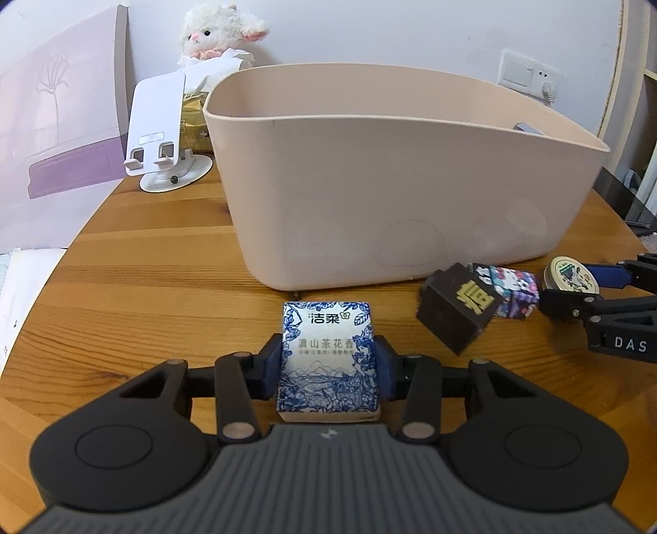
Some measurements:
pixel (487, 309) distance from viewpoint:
0.15 m
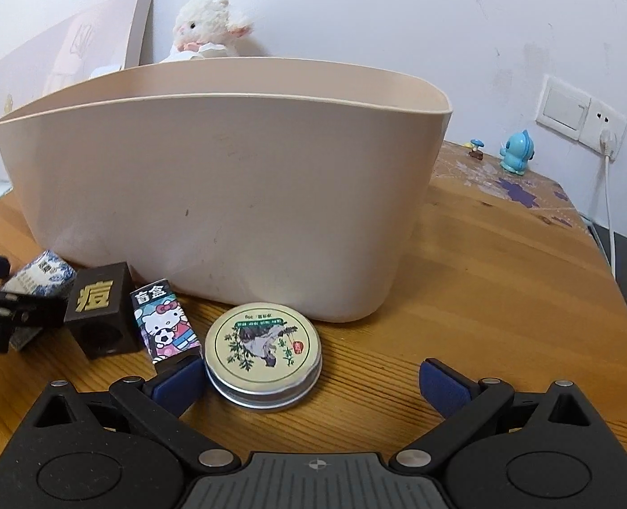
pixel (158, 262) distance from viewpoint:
0.16 m
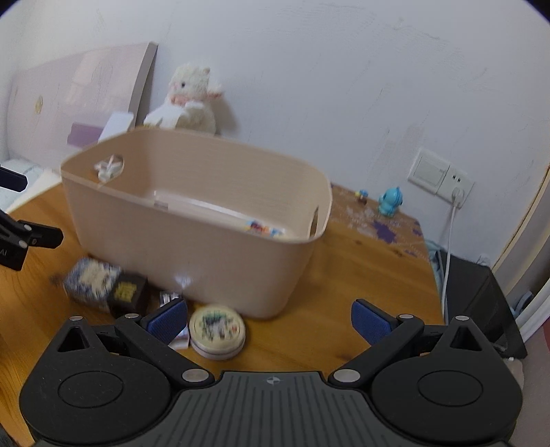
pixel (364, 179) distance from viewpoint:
0.61 m
